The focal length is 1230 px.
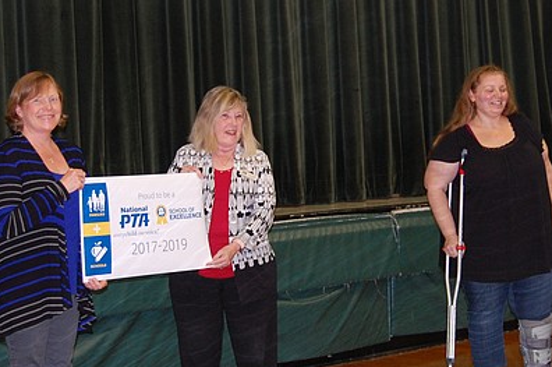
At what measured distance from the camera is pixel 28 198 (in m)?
4.27

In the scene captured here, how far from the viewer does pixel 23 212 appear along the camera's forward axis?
425cm

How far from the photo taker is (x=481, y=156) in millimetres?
5418

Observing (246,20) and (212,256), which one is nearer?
(212,256)

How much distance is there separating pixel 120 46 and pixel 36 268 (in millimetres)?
2560

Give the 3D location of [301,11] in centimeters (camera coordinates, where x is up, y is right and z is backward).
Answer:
(105, 16, -752)

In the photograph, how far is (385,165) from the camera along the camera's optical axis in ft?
26.0

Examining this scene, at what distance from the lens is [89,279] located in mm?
4507

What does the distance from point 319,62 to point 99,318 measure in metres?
2.40

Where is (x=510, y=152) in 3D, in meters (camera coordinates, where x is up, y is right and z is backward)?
(0.14, 1.04, -5.43)

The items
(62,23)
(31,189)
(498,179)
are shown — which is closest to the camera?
(31,189)

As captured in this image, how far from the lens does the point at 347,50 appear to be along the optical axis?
303 inches

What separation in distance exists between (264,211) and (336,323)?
7.61 feet

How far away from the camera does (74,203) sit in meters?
4.53

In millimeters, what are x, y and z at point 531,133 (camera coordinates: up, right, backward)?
(228, 1165, -5562)

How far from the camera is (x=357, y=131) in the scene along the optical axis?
7712 mm

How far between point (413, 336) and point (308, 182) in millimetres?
1135

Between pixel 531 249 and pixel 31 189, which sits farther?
pixel 531 249

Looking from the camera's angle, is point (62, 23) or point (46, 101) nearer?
point (46, 101)

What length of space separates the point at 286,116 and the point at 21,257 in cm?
331

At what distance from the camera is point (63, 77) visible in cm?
640

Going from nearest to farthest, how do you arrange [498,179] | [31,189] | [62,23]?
[31,189], [498,179], [62,23]

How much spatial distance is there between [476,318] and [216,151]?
62.4 inches
